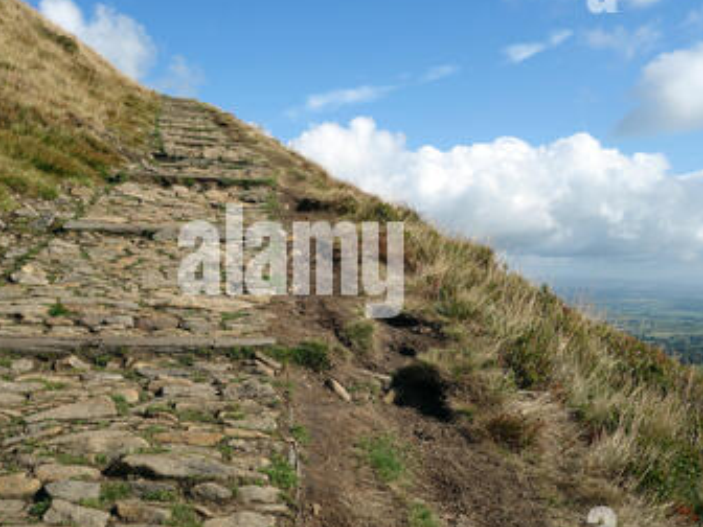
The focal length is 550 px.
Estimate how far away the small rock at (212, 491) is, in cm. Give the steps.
Opposite edges: (191, 488), (232, 495)
Physical size ≈ 28.7 cm
Apparent size = √((232 − 191)² + (495 − 488)²) = 42 px
Distance from the camera = focal length × physical size / apparent size = 550 × 28.7 / 42 = 375.8 cm
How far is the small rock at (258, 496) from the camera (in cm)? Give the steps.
Opposite edges: (237, 494), (279, 495)
Physical size ≈ 29.6 cm
Apparent size = √((279 − 237)² + (495 − 494)²) = 42 px
Distance from the camera = focal length × physical size / apparent size = 550 × 29.6 / 42 = 387.6 cm
